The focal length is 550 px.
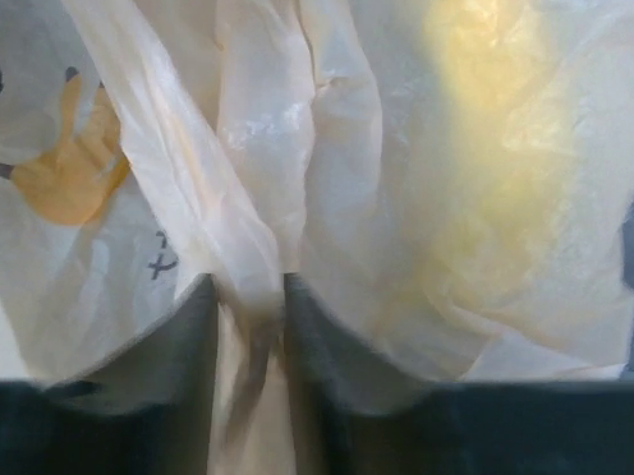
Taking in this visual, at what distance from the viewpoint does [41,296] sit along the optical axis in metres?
0.173

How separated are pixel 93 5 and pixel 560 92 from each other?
138 mm

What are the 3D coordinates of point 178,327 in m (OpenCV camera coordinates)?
(-0.026, 0.017, 0.100)

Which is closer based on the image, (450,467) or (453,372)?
(450,467)

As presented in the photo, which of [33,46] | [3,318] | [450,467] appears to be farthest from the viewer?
[33,46]

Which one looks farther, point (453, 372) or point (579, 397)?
point (453, 372)

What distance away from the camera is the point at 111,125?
0.589 ft

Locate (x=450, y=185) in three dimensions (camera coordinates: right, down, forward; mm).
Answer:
(43, -17, 186)

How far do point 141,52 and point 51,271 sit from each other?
8.3 centimetres

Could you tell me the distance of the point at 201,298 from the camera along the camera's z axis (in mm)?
119

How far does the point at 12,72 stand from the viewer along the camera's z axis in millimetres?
181

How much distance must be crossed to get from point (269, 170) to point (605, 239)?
4.22 inches

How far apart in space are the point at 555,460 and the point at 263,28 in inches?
5.83

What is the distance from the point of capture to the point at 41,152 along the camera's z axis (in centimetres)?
17.9

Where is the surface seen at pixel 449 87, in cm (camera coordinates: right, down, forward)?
(4.2, -4.9, 18.2)

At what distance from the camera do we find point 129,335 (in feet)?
0.610

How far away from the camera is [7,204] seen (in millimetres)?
174

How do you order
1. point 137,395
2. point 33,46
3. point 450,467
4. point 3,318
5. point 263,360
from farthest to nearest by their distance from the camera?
point 33,46 → point 3,318 → point 263,360 → point 137,395 → point 450,467

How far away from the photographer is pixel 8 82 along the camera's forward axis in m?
0.181

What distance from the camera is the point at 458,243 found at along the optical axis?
0.608 ft

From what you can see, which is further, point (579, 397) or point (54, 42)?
point (54, 42)

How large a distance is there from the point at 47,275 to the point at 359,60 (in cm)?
12.2

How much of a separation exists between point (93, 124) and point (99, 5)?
0.047 meters
